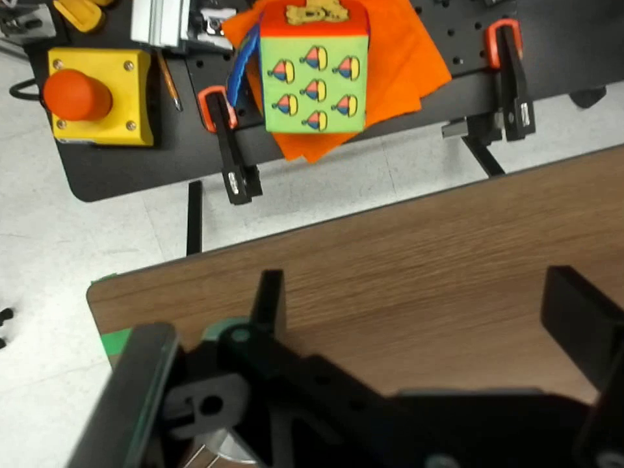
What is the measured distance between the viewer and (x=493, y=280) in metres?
0.519

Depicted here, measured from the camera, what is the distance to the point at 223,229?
1222 mm

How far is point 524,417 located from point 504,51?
42.5 cm

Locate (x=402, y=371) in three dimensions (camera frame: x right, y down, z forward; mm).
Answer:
(103, 157, 538)

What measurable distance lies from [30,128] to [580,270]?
1217 millimetres

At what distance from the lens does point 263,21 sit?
1.145ft

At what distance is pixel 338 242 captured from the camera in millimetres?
511

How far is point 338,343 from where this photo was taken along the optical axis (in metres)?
0.532

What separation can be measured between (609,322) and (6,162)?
1.369 m

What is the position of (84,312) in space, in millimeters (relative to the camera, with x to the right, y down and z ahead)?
(-591, 205, 1273)

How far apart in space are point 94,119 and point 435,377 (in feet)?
1.428

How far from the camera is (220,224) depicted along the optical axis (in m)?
1.220

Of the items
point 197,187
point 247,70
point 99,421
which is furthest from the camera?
point 197,187

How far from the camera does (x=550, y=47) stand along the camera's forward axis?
0.457m

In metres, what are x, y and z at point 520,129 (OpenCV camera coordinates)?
(0.194, -0.097, 0.435)

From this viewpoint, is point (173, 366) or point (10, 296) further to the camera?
point (10, 296)

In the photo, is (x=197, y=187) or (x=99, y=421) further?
(x=197, y=187)

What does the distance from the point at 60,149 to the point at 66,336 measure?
3.151 ft

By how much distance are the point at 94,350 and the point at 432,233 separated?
1.099 metres

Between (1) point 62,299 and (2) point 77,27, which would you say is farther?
(1) point 62,299

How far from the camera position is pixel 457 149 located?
1184 mm

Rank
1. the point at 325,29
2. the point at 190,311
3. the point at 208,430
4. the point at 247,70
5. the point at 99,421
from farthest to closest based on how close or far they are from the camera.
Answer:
the point at 190,311 → the point at 247,70 → the point at 325,29 → the point at 208,430 → the point at 99,421

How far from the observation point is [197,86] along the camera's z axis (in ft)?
1.521
